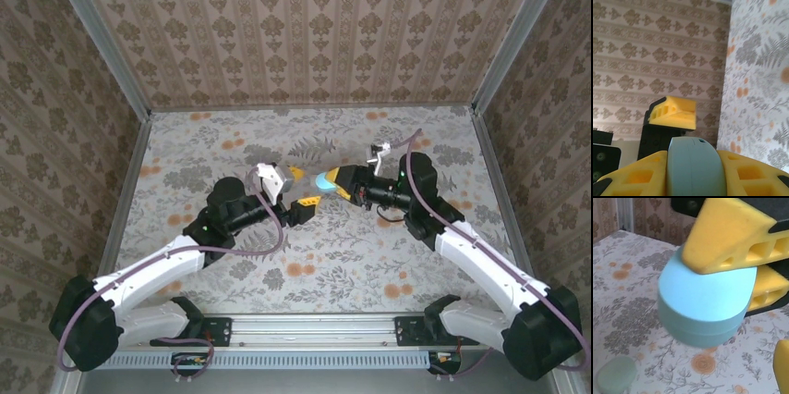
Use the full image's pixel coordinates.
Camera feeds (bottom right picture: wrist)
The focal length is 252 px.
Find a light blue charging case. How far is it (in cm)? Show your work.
Pixel: (702, 306)
Endpoints: (659, 288), (745, 313)
Apparent size = √((745 − 659)² + (313 − 288)²) = 90 px
Physical size ≈ 3.8 cm
Distance from the camera = focal length × physical size / apparent size = 252 × 3.8 / 90 = 10.6 cm
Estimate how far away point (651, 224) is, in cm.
86.4
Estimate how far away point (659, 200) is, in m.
0.804
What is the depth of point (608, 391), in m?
0.348
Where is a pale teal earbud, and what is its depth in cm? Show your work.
Pixel: (617, 375)
Endpoints: (605, 364), (628, 387)
Apparent size = √((628 − 605)² + (387 − 364)²) = 33 px
Physical size ≈ 4.7 cm
Distance from the camera = focal length × physical size / apparent size = 252 × 4.7 / 33 = 35.9 cm
